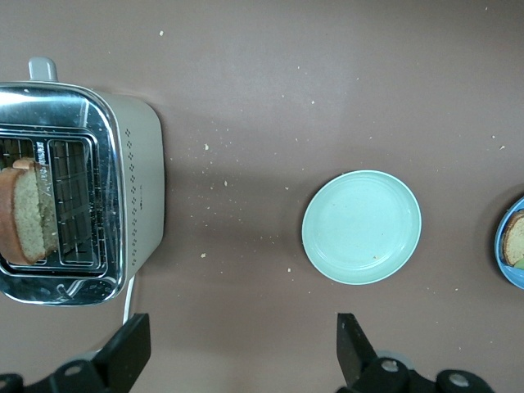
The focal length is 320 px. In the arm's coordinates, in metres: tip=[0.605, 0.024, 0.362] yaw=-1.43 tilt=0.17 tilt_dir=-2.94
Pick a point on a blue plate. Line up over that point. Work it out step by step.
Blue plate: at (363, 221)
Going straight down, the gripper lands at: (255, 180)
Error right in the image: about 0.180 m
Error up in the image: about -0.072 m
Image right, in the arm's axes = (cos(yaw), sin(yaw)) = (cos(-1.43), sin(-1.43)) = (0.140, -0.990)
Image up, in the arm's axes = (-sin(yaw), cos(yaw)) = (0.990, 0.140)
Move = error right * image right + error up * image up = 0.180 * (0.140, -0.990) + (-0.072) * (0.990, 0.140) = (-0.046, -0.188) m
Goal = tip + move = (0.605, 0.024) + (-0.046, -0.188) = (0.559, -0.164) m
Length of the move = sqrt((-0.046)^2 + (-0.188)^2) = 0.194 m
Lined up before the move (within 0.02 m)? 0.194 >= 0.02, so no
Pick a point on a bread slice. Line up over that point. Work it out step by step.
Bread slice: at (28, 221)
Going straight down, the gripper lands at: (255, 180)
Error right in the image: about -0.225 m
Error up in the image: about 0.006 m (measured in the arm's xy plane; from this camera angle, the point appears below the landing spot)
Image right, in the arm's axes = (cos(yaw), sin(yaw)) = (cos(-1.43), sin(-1.43)) = (0.140, -0.990)
Image up, in the arm's axes = (-sin(yaw), cos(yaw)) = (0.990, 0.140)
Move = error right * image right + error up * image up = -0.225 * (0.140, -0.990) + 0.006 * (0.990, 0.140) = (-0.026, 0.224) m
Goal = tip + move = (0.605, 0.024) + (-0.026, 0.224) = (0.579, 0.248) m
Length of the move = sqrt((-0.026)^2 + 0.224^2) = 0.226 m
Lined up before the move (within 0.02 m)? 0.226 >= 0.02, so no
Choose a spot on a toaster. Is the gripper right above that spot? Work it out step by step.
Toaster: at (97, 139)
Going straight down, the gripper lands at: (255, 180)
Error right in the image: about -0.158 m
Error up in the image: about 0.083 m
Image right, in the arm's axes = (cos(yaw), sin(yaw)) = (cos(-1.43), sin(-1.43)) = (0.140, -0.990)
Image up, in the arm's axes = (-sin(yaw), cos(yaw)) = (0.990, 0.140)
Move = error right * image right + error up * image up = -0.158 * (0.140, -0.990) + 0.083 * (0.990, 0.140) = (0.060, 0.168) m
Goal = tip + move = (0.605, 0.024) + (0.060, 0.168) = (0.665, 0.192) m
Length of the move = sqrt(0.060^2 + 0.168^2) = 0.178 m
Lined up (within 0.02 m)? 0.178 >= 0.02, so no
